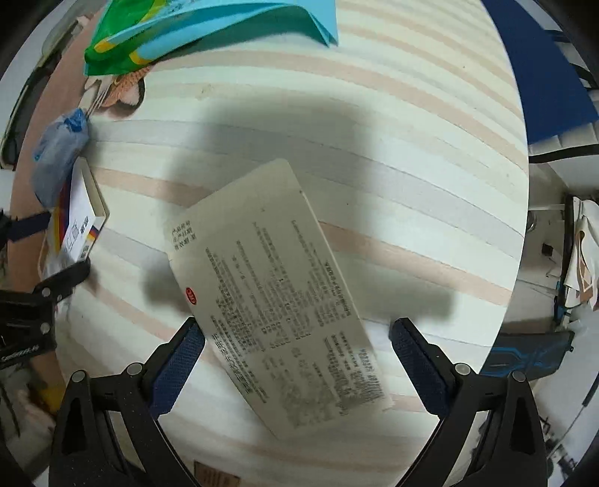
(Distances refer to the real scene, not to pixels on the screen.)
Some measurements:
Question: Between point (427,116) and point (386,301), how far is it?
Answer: 40.4 cm

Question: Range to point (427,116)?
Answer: 37.1 cm

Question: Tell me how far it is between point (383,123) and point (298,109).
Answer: 17.3 cm

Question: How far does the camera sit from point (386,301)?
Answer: 42.2 cm

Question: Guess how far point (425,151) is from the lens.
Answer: 38.3 cm

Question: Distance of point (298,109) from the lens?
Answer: 40.0 cm

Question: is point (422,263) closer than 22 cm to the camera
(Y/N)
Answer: N

